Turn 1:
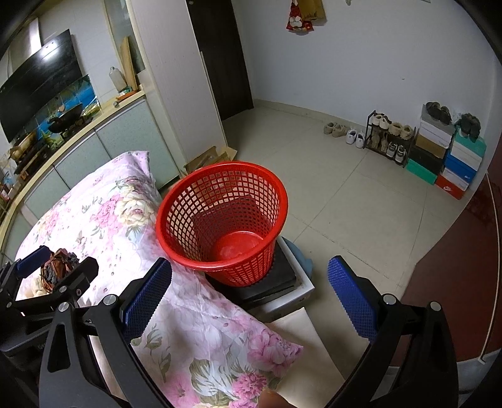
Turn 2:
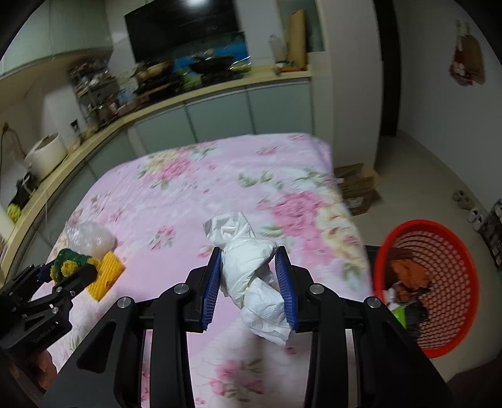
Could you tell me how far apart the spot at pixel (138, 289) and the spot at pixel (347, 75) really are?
Looks like 1043 mm.
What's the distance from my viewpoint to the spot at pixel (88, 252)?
Around 205 mm.
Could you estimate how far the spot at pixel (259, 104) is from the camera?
I'd estimate 1009 mm.
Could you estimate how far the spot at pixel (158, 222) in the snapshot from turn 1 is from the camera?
Estimated at 278 mm.
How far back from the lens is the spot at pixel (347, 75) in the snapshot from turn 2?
Roughly 663 mm from the viewpoint.
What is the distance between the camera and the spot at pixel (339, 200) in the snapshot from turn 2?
Its depth is about 259 mm.
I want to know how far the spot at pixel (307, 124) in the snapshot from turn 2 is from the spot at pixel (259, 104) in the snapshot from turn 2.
I'd say 331 mm.
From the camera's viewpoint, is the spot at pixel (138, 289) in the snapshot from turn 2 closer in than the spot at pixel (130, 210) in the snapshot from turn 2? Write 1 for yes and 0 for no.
1
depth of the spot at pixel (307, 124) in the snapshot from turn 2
About 1109 mm.
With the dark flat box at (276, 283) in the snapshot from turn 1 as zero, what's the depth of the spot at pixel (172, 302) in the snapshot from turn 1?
About -188 mm.
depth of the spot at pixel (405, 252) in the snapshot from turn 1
It's 760 mm away.
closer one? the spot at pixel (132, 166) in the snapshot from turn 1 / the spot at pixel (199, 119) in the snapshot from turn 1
The spot at pixel (132, 166) in the snapshot from turn 1 is the nearer one.
